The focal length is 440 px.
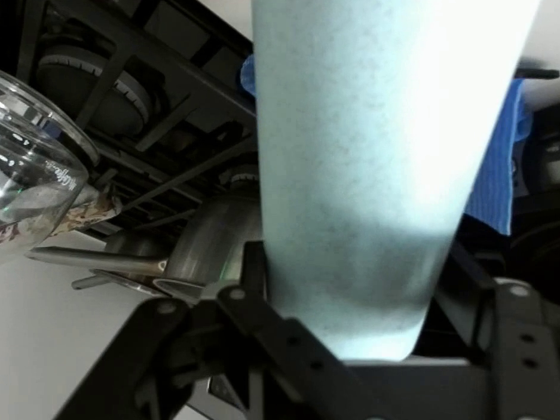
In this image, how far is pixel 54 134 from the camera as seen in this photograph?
33.9 cm

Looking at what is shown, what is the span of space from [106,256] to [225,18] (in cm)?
27.2

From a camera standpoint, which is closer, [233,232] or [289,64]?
[289,64]

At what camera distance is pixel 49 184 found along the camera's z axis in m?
0.35

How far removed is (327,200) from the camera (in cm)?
11.3

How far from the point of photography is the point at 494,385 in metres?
0.08

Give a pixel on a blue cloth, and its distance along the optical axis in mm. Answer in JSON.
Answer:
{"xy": [497, 167], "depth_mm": 239}

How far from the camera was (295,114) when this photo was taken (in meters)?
0.10

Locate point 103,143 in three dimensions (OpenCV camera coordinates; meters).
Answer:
(-0.185, -0.070, 0.457)

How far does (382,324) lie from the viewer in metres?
0.14

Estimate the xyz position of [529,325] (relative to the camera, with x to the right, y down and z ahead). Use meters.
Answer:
(0.056, 0.026, 0.100)

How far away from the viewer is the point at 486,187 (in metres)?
0.25

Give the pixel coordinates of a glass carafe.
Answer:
[5,167]

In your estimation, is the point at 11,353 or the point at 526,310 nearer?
the point at 526,310

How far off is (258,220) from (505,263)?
19.0 centimetres

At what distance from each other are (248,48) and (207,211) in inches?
6.23

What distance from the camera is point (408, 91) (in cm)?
9.2

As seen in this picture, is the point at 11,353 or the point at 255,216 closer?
the point at 255,216

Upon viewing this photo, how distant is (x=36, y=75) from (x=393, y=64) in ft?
1.22
